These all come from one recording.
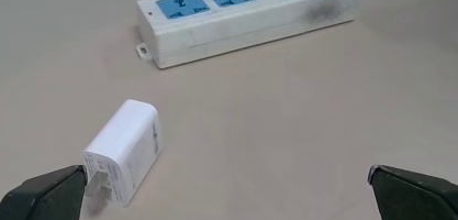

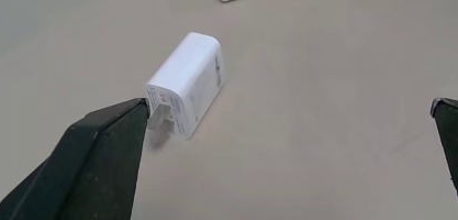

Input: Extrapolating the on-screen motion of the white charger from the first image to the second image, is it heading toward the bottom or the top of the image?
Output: the top
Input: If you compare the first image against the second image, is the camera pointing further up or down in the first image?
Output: up
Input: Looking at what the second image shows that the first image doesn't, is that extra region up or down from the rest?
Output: down
